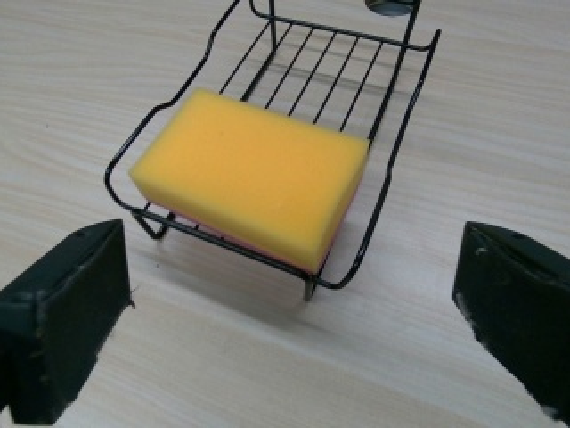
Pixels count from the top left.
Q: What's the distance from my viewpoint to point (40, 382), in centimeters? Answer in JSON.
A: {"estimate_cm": 6.0}
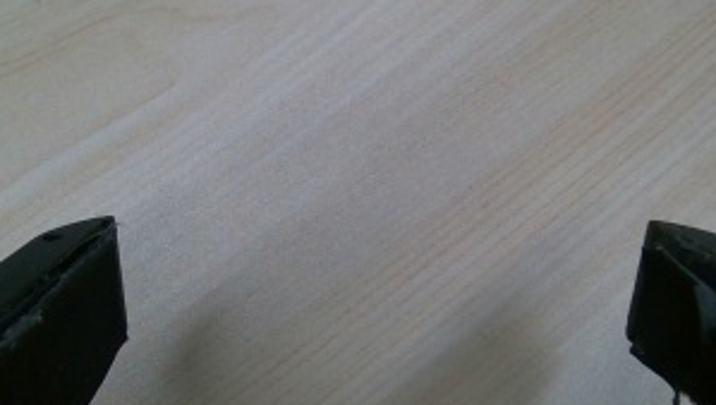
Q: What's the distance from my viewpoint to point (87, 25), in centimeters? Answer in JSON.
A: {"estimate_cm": 13.7}
